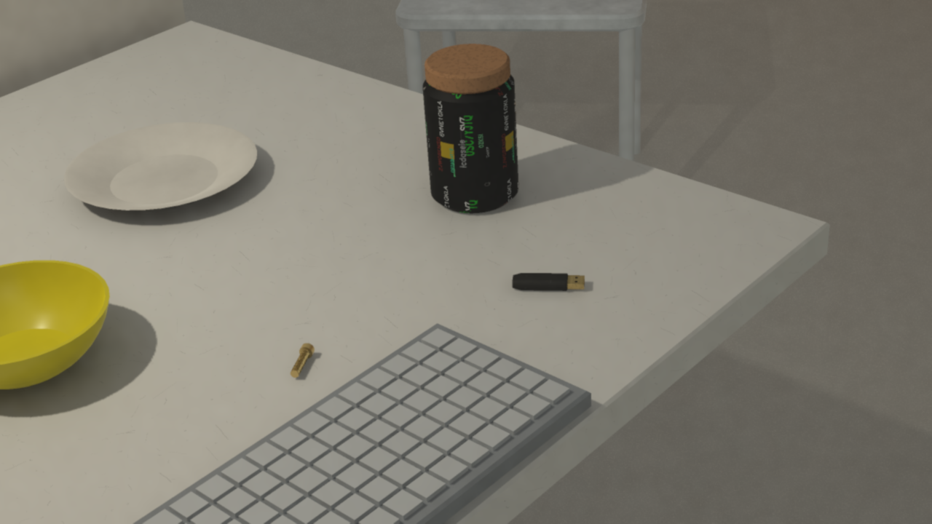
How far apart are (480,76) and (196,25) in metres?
0.54

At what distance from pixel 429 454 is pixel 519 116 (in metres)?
2.38

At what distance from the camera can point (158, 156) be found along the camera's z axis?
3.976 feet

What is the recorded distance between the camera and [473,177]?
1.08 m

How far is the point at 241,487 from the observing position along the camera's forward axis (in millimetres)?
812

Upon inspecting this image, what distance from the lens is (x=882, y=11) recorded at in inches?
140.63

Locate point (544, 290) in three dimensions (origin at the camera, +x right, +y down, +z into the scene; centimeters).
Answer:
(5.5, 2.0, 99.8)

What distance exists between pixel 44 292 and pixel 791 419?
4.736 feet

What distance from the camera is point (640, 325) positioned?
956 mm

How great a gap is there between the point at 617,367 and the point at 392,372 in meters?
0.15

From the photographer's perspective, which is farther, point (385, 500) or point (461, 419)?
point (461, 419)

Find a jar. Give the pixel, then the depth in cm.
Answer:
(471, 127), 105.8 cm

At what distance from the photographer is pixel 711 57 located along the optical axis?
3.38 meters

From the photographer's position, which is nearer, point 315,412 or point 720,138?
point 315,412

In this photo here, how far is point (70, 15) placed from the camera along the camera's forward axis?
1.41 m

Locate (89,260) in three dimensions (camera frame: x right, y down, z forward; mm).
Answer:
(-287, -1, 1074)

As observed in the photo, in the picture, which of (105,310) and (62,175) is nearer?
(105,310)

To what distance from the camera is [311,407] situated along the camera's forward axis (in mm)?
874
